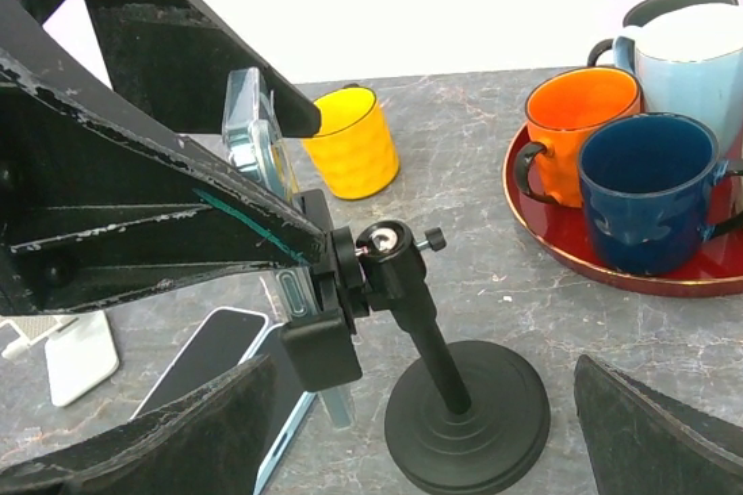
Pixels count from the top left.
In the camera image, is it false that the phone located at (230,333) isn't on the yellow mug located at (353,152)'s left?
yes
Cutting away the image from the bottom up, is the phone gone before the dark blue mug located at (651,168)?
yes
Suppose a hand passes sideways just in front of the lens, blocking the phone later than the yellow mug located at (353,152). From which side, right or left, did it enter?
right
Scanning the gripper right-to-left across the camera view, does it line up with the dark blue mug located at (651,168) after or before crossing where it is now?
before
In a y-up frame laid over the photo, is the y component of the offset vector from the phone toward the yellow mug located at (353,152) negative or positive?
positive
